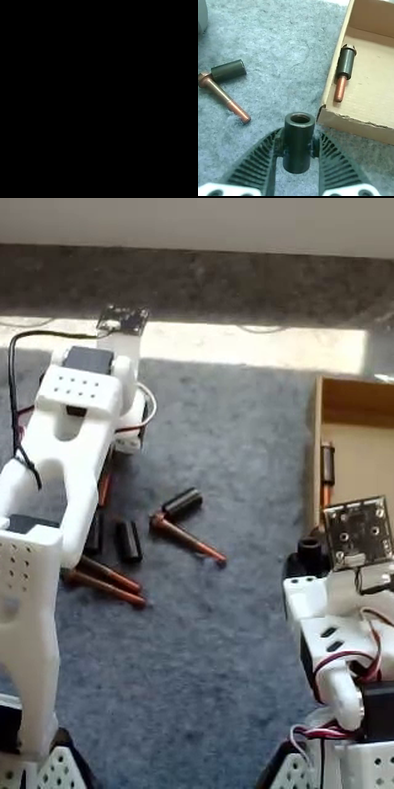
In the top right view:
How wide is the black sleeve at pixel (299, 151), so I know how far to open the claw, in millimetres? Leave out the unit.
17
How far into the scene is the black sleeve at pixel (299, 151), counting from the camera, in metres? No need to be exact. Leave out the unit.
0.12
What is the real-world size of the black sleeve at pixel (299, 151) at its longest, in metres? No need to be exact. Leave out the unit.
0.04
